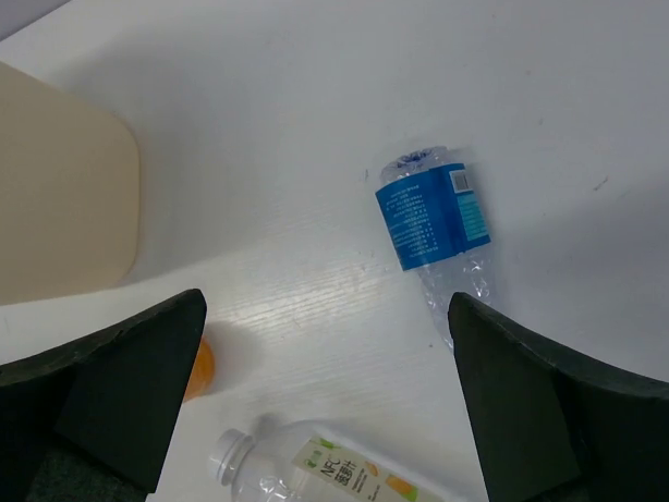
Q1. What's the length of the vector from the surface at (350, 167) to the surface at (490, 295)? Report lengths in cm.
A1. 15.4cm

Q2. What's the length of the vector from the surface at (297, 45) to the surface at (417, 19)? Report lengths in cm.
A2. 10.6cm

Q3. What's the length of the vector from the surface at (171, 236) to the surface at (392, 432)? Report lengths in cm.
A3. 26.8cm

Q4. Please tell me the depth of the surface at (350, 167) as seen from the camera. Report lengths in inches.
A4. 14.3in

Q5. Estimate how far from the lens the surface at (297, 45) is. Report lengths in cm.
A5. 37.7cm

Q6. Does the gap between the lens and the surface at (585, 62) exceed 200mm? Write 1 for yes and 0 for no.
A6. 1

